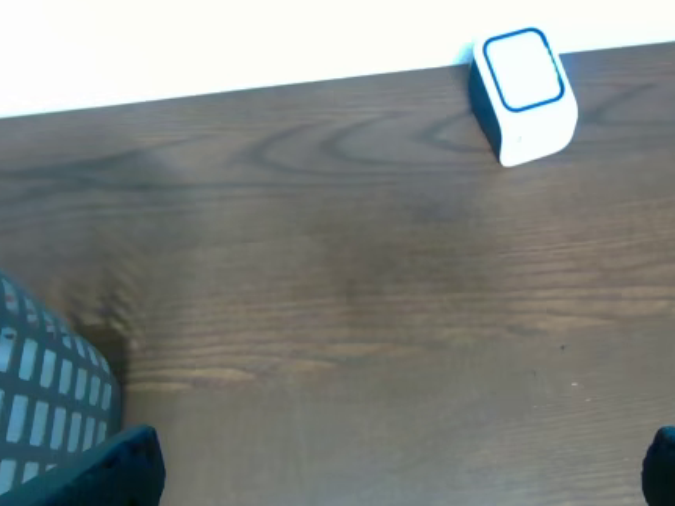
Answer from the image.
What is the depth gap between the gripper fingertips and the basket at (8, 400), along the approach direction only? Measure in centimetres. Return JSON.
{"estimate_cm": 15.6}
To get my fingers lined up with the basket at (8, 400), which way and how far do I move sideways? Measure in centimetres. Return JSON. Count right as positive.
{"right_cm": -22.3}
